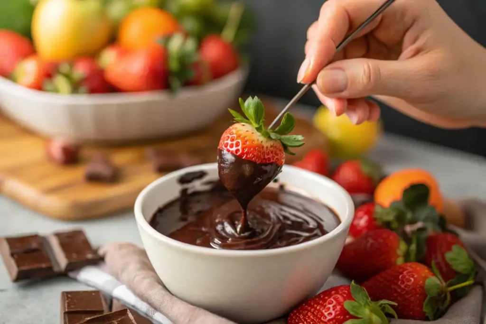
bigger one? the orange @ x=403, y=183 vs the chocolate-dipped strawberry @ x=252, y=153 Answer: chocolate-dipped strawberry
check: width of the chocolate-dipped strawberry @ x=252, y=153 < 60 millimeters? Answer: Yes.
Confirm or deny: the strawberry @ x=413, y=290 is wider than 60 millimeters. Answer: No.
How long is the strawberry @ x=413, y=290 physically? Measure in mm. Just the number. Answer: 63
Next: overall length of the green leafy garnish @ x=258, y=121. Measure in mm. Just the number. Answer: 41
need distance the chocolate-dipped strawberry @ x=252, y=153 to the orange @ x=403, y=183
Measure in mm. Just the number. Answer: 194
